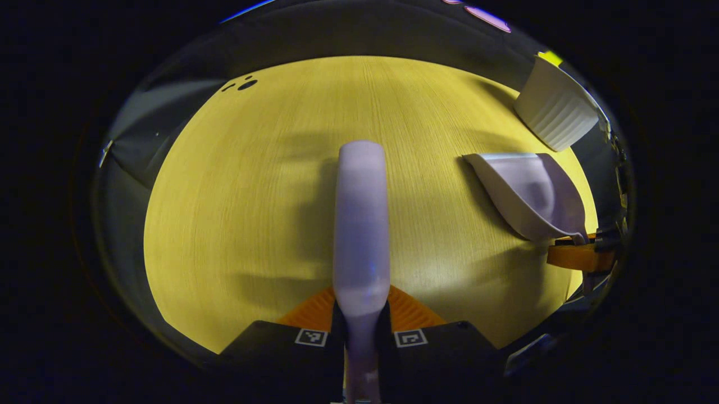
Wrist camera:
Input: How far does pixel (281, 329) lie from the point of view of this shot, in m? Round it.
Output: 0.06m
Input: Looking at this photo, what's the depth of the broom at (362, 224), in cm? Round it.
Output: 12cm
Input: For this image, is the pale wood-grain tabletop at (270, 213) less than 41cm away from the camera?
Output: yes
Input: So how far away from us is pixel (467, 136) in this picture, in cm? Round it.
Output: 21cm
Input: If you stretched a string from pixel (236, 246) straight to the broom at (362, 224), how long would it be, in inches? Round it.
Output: 6in
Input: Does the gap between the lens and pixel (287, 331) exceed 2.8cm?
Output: yes
